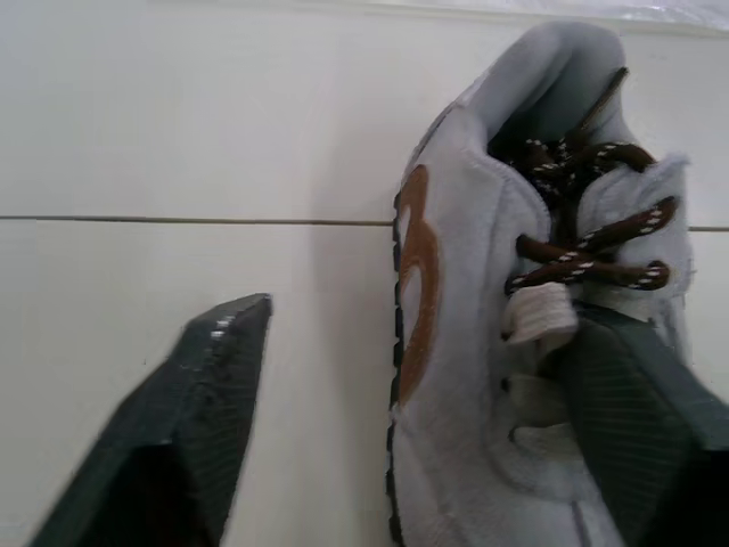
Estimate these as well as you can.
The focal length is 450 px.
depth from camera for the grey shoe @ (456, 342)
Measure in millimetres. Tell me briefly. In this image, the depth of the grey shoe @ (456, 342) is roughly 89 millimetres.
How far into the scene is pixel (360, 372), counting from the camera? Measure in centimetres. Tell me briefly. The distance between the lens and pixel (360, 372) is 12.6 centimetres.
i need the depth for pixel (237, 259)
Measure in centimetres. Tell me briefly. From where the picture was taken, pixel (237, 259) is about 14.0 centimetres away.
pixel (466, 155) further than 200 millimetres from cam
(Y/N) N
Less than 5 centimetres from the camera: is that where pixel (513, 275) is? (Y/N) N
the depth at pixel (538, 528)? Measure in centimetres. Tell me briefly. Along the camera's viewing axis, pixel (538, 528) is 8.3 centimetres out.
